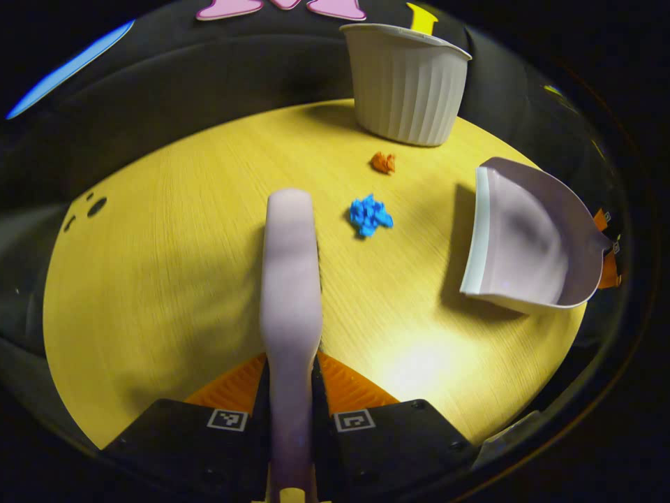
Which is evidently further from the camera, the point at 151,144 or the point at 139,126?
the point at 151,144

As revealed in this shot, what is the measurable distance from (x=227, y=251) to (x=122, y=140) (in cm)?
34.7

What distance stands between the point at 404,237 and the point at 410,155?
17.1cm

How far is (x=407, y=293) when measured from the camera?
18.1 centimetres

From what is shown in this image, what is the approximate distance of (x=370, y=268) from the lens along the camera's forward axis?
0.191 m

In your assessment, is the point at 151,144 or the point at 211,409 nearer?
the point at 211,409

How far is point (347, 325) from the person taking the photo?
163 millimetres

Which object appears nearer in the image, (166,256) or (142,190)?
(166,256)

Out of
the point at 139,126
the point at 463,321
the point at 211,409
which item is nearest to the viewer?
the point at 211,409

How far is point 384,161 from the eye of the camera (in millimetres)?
251

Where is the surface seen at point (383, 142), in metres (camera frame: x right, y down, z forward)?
(0.083, -0.191, 0.306)

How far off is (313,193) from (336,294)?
126 millimetres

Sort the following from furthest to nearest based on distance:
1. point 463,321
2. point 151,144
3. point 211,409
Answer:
1. point 151,144
2. point 463,321
3. point 211,409

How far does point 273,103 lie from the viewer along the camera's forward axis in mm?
343

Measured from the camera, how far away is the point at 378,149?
0.293m

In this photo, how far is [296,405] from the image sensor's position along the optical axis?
0.085m

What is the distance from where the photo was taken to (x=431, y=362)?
0.150 meters

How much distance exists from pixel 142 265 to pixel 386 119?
0.398 m

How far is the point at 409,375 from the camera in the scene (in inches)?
5.65

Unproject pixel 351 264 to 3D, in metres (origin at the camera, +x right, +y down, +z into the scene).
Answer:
(0.014, 0.012, 0.191)

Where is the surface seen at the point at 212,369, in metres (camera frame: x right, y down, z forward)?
(-0.089, 0.104, 0.130)

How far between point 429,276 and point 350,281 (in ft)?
0.246

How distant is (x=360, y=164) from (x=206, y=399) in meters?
0.300
